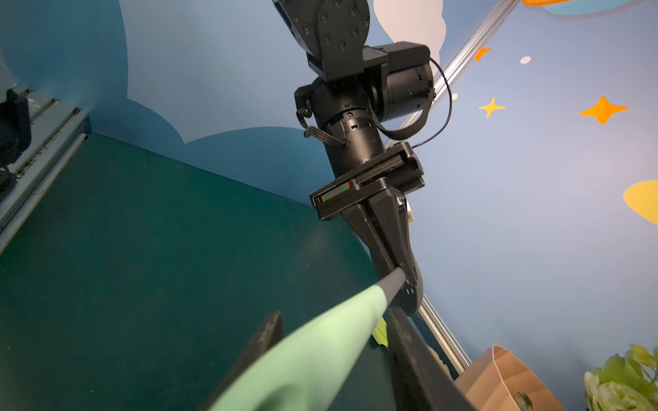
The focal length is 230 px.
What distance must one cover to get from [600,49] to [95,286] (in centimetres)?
101.5

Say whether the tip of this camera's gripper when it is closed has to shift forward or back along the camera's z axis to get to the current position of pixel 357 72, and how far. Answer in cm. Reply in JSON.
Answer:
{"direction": "forward", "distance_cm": 11.0}

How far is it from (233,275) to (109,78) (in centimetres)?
42.0

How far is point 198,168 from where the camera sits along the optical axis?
1.848 feet

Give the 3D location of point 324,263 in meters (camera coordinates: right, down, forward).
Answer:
(-0.013, 0.172, 0.597)

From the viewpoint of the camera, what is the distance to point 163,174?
469mm

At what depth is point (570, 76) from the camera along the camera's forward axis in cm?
54.9

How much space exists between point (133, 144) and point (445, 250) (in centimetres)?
79.3

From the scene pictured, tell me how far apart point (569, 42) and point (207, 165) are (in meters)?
0.95

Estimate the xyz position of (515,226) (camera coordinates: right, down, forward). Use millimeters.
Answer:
(436, 75, 540)

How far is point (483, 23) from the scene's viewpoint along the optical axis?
715mm

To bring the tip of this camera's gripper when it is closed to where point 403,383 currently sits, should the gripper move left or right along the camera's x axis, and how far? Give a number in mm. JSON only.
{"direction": "right", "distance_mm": 24}

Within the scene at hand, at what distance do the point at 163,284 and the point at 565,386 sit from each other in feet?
2.27

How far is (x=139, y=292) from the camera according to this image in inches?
11.45

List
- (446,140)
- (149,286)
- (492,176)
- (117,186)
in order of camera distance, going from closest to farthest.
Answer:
1. (149,286)
2. (117,186)
3. (492,176)
4. (446,140)

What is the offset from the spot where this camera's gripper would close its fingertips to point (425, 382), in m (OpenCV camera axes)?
(0.025, -0.004, -0.034)

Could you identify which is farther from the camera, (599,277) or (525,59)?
(525,59)

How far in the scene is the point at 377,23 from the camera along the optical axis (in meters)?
0.59

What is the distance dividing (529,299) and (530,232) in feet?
0.44

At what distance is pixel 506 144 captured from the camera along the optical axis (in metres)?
0.60

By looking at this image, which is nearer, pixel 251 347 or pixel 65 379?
pixel 251 347

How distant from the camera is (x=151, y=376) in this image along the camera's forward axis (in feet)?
0.79

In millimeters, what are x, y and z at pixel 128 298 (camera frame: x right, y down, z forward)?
(-244, 120, 278)

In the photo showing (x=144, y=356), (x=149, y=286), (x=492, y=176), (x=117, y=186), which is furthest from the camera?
(x=492, y=176)

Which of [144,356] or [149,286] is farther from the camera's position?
[149,286]

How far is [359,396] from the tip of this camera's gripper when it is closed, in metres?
0.39

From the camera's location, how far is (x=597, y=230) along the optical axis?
447 mm
